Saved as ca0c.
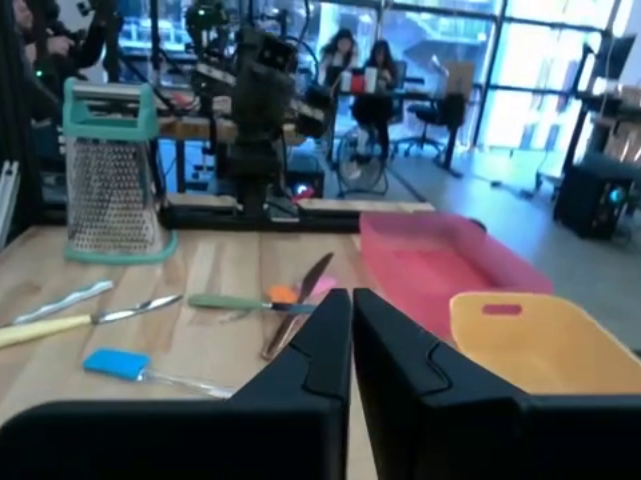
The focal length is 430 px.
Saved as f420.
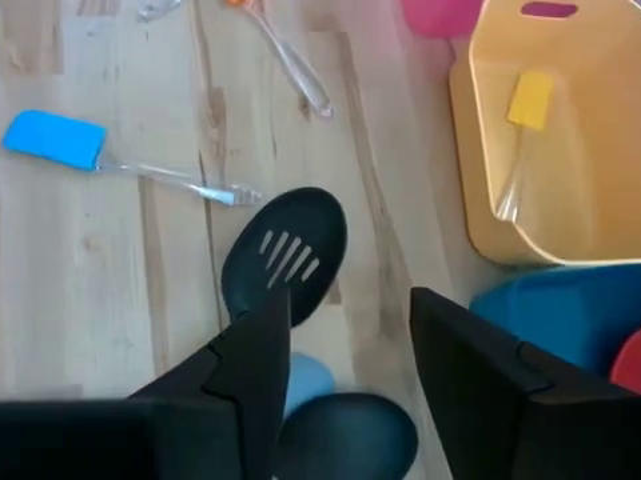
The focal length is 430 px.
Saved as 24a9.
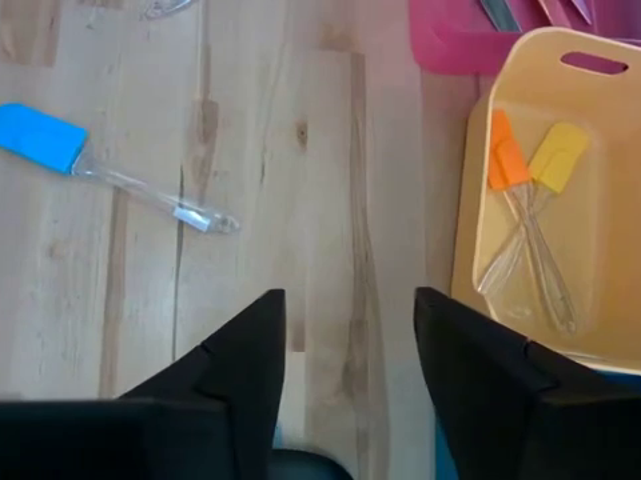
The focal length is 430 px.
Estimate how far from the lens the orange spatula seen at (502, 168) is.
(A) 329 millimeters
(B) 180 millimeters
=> A
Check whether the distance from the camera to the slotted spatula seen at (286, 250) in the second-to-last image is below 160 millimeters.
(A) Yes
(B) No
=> B
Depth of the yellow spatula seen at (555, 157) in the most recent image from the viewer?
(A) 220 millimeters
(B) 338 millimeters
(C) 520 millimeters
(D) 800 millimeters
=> B
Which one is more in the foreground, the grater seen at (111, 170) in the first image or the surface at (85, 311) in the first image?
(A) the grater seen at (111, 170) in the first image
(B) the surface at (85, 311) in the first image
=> B
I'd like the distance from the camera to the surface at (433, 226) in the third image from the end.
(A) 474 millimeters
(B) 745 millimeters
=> B
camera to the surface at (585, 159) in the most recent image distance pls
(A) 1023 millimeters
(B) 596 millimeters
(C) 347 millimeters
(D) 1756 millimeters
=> C
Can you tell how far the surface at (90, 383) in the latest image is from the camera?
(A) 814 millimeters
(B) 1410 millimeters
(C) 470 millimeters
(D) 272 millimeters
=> D
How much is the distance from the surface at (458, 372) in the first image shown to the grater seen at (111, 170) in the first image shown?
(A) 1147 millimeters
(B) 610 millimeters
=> B
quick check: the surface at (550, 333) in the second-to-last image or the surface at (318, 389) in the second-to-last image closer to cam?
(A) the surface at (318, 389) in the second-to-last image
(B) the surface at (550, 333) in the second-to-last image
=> A
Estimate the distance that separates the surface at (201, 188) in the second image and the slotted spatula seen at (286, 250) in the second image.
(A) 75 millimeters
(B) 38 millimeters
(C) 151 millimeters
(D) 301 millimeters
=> A
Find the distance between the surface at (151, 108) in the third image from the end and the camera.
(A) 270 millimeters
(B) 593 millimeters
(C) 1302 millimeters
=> B
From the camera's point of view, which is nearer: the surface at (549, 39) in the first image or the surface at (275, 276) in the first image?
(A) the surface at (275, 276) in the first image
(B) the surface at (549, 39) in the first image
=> A
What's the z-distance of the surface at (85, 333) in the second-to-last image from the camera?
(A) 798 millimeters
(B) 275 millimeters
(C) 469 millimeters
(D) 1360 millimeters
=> B
